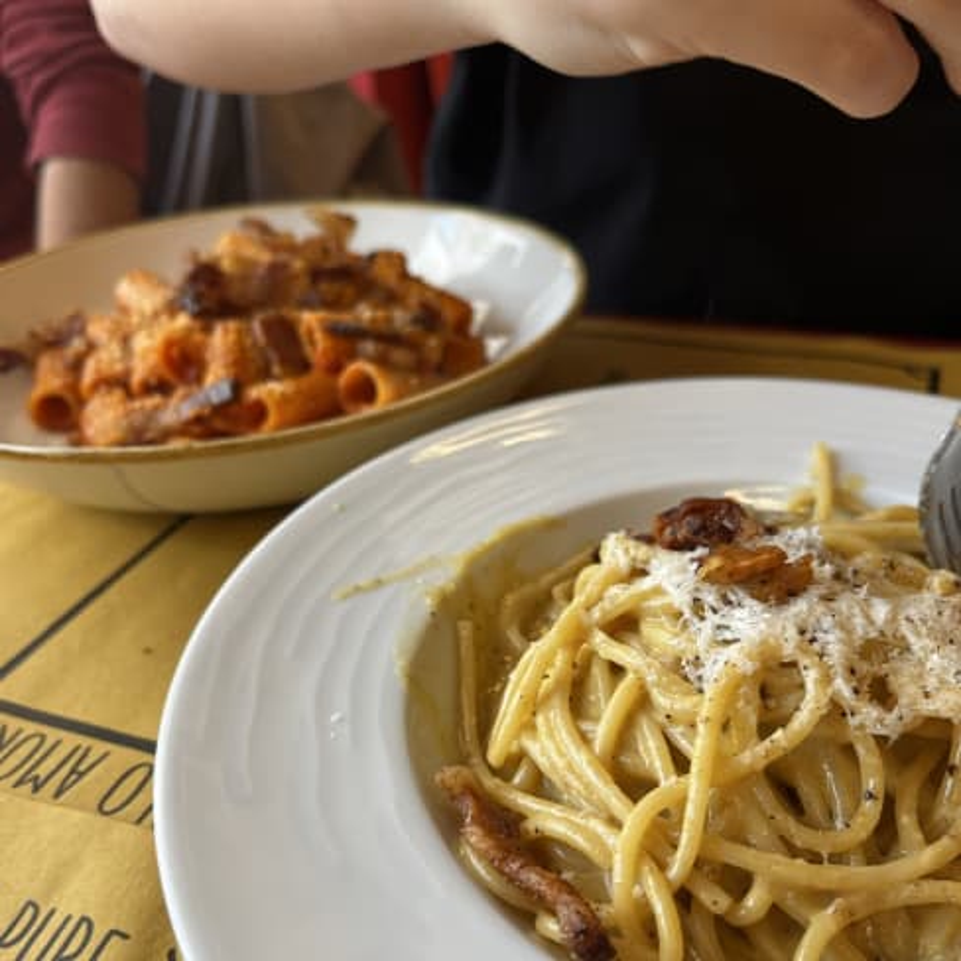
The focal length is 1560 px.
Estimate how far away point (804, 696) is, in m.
0.389
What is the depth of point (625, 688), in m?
0.403
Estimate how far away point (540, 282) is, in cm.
56.7
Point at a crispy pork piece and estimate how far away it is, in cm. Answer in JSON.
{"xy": [704, 524], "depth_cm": 41.0}
